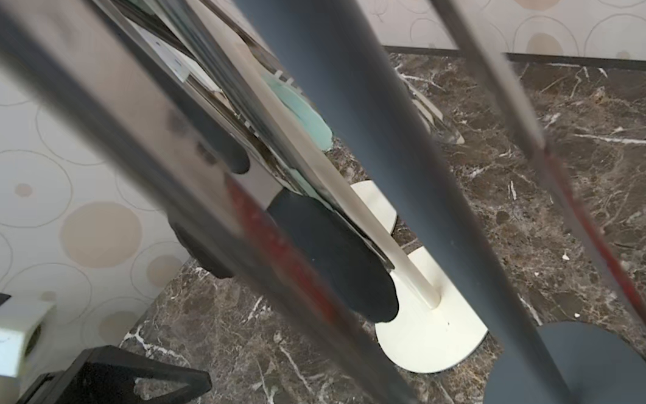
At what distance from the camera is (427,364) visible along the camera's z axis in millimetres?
372

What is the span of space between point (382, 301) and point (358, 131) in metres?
0.153

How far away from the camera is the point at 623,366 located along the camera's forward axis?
0.265 metres

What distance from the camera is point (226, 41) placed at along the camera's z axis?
18.6 centimetres

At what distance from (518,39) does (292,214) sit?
521 mm

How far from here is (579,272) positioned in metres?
0.329

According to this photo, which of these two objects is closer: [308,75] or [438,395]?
[308,75]

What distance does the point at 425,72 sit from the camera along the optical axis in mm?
664

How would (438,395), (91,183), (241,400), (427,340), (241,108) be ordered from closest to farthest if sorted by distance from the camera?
(241,108) < (438,395) < (427,340) < (241,400) < (91,183)

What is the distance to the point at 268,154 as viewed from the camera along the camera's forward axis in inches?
8.29

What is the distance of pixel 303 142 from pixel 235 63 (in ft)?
0.141

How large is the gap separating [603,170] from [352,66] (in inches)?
15.86

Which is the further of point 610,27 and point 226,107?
point 610,27

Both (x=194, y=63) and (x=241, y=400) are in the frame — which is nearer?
(x=194, y=63)

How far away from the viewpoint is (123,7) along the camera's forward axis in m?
0.201

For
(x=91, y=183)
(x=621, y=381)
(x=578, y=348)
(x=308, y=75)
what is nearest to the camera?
(x=308, y=75)

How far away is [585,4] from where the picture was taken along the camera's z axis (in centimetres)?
46.0

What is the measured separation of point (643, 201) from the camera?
0.327 meters

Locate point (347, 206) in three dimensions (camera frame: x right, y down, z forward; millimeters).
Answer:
(16, 3, 230)

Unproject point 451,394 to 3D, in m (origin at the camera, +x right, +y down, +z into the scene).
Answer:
(0.116, 0.164, 0.344)

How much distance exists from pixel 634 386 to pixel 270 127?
0.305 m

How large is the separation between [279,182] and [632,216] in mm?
327

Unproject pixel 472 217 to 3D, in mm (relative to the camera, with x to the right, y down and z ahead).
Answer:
(47, 4, 121)
